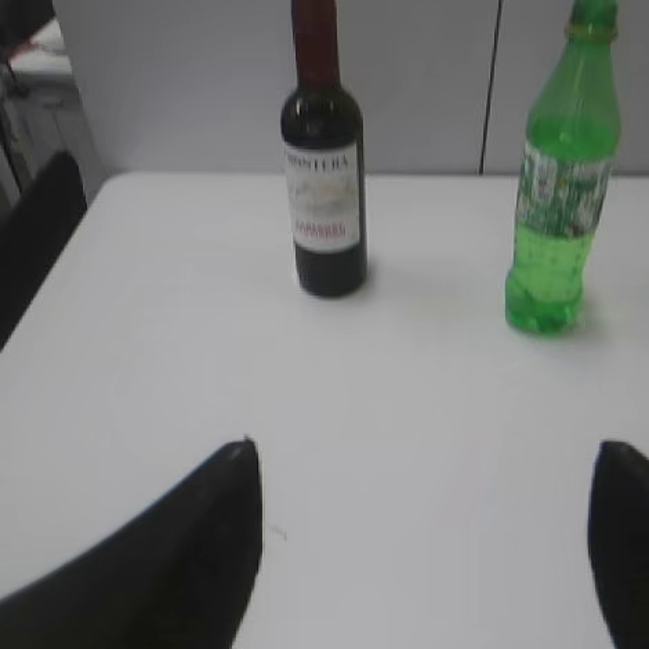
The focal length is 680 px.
Question: hand lined up w/ the sprite bottle located at (561, 194) to within 0.046 m? Answer yes or no.
Answer: no

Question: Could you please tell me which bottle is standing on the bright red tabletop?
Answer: The tabletop is white, not red.

Question: How far does the TCP still need to travel forward to reach the level of the sprite bottle located at (561, 194)?
Answer: 0.348 m more.

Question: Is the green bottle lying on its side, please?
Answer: No, it's standing upright.

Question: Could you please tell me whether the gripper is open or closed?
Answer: The gripper is open, with its black fingers spread wide apart.

